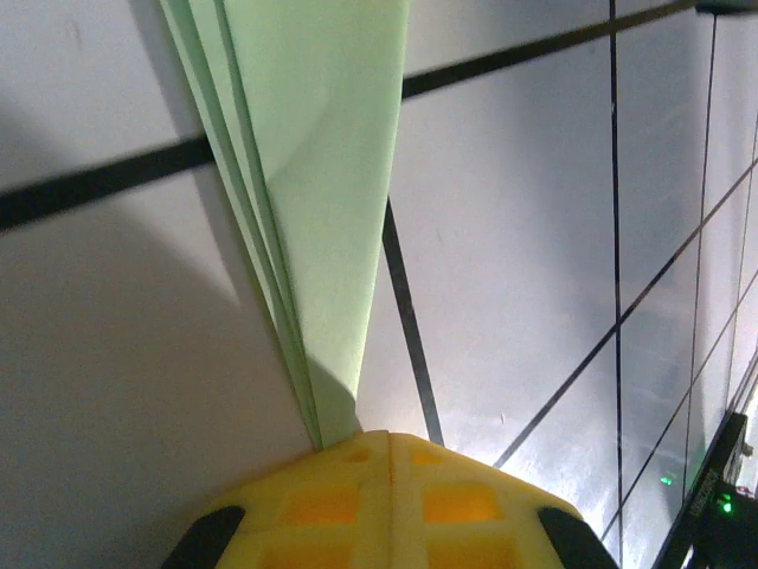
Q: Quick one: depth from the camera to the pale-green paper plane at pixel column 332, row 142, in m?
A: 0.075 metres
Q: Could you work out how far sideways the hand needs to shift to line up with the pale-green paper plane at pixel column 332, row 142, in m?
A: 0.009 metres left
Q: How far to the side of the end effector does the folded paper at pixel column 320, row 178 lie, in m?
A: 0.010 metres left
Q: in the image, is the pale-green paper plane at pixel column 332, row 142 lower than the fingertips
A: no
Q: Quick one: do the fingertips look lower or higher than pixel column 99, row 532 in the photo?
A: higher
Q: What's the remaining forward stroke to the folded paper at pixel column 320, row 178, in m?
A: 0.005 metres
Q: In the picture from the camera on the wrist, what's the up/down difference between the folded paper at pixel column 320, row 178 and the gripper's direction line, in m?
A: 0.055 metres up
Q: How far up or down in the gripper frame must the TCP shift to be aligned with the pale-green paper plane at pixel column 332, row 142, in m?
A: 0.060 metres up
